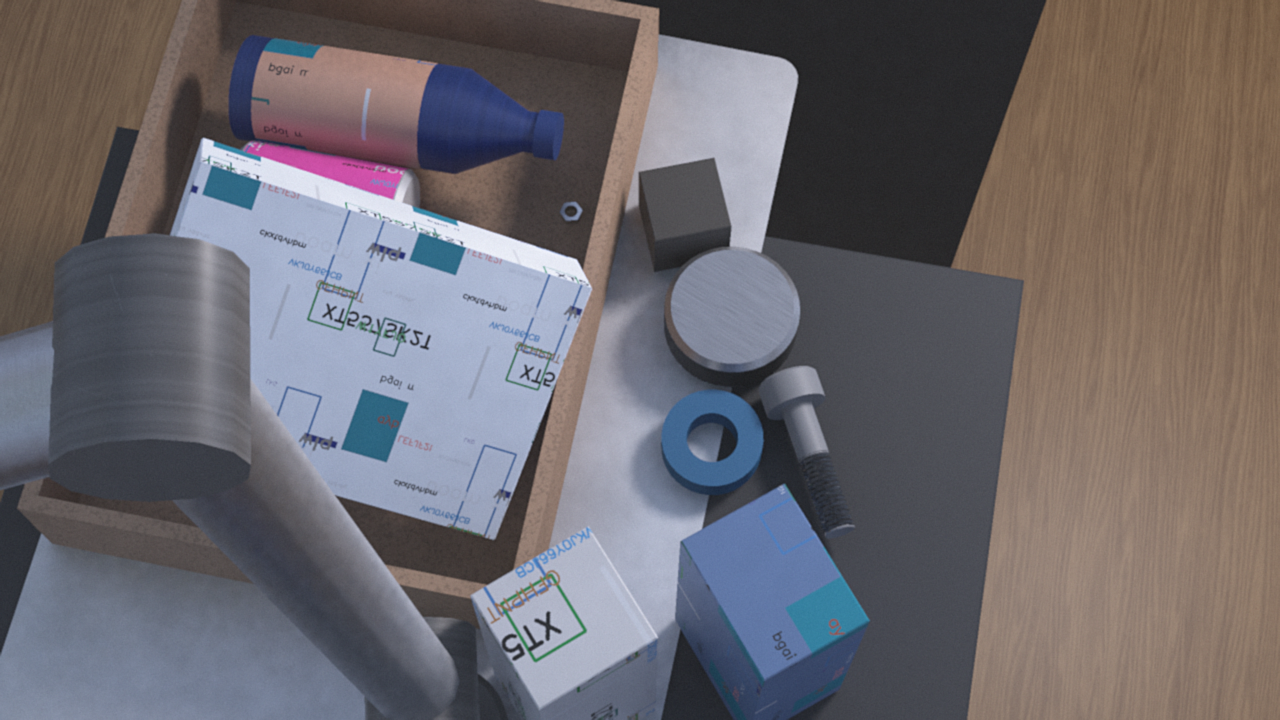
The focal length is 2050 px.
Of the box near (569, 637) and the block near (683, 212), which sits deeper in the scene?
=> the block
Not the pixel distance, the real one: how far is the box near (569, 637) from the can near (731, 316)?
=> 0.30 m
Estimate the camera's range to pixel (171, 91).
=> 1.29 m
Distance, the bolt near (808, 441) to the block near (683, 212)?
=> 0.16 m
